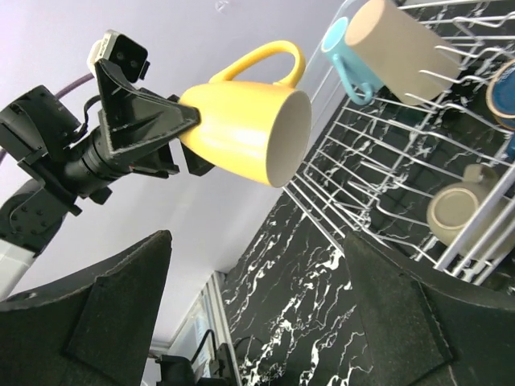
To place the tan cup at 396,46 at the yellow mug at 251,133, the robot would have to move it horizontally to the left in the image.
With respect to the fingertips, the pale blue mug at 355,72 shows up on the right side of the frame.
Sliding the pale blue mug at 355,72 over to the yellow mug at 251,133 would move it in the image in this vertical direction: down.
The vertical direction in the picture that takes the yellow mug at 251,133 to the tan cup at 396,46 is up.
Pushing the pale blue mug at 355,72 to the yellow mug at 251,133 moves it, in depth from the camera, closer
